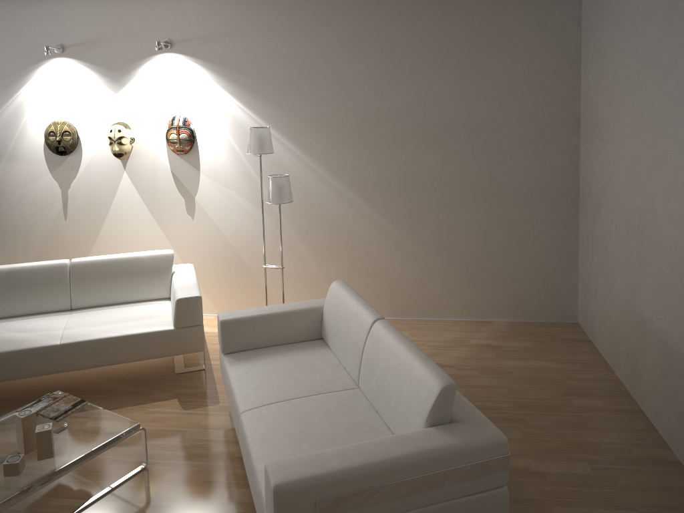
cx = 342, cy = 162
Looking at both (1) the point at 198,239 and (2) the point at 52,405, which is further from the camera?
(1) the point at 198,239

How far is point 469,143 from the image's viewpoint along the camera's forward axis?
4714mm

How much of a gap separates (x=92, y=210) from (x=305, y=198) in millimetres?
1923

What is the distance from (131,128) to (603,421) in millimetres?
4128

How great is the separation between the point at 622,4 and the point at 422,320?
2.83 m

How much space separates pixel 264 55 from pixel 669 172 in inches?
123

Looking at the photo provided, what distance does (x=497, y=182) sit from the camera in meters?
4.72

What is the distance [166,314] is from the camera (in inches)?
161

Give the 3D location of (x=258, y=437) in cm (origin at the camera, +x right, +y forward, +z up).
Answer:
(-37, 255, -119)

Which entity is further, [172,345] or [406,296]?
[406,296]

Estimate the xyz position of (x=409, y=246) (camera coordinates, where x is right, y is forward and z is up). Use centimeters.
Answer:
(56, 486, -69)

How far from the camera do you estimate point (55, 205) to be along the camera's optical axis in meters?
5.22

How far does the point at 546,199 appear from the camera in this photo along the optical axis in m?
4.68

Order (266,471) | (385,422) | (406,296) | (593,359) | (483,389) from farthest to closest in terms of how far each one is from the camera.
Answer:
(406,296), (593,359), (483,389), (385,422), (266,471)

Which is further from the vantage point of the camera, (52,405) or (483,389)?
(483,389)

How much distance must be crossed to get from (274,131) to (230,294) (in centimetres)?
147

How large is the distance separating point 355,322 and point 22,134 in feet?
12.3

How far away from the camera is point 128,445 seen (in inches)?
125

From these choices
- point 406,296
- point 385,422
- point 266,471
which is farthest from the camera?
point 406,296

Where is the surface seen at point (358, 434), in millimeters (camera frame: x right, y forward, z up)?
(71, 2523, -1172)

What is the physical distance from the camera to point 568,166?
464cm

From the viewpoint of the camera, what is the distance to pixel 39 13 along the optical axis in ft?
16.6

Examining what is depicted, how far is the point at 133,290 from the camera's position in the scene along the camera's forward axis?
4.34m
